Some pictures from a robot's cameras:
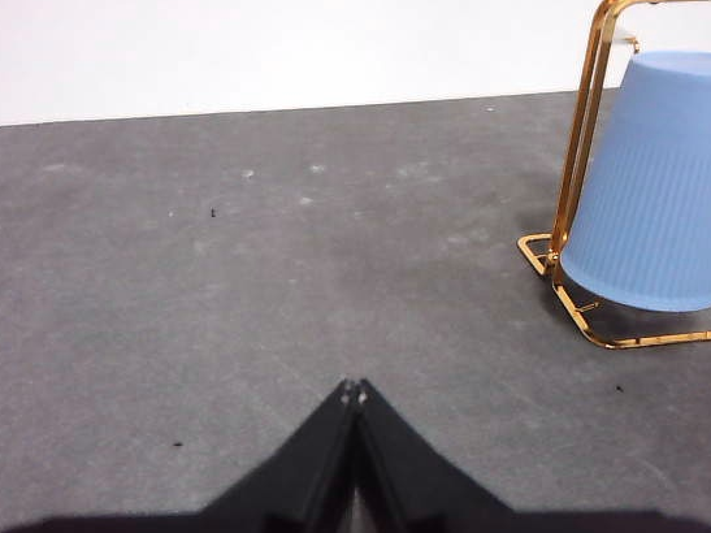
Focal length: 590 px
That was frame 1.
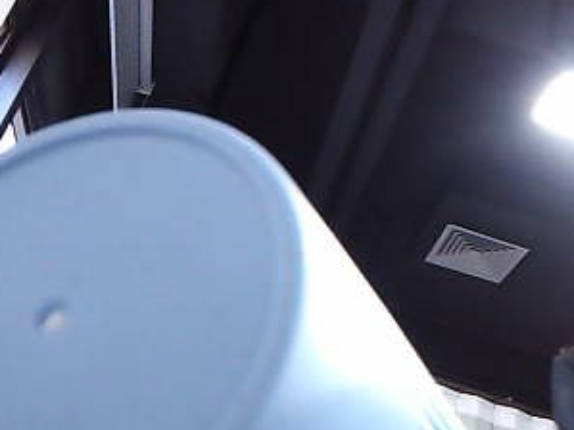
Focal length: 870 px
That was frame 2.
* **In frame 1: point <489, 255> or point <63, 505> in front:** Point <63, 505>.
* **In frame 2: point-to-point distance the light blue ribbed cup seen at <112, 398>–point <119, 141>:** 2.9 cm.
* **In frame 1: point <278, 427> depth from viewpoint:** 28.0 cm.
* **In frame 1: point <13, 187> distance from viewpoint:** 52.6 cm.
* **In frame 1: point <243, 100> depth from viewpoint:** 70.9 cm.
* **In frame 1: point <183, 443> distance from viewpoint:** 27.2 cm.
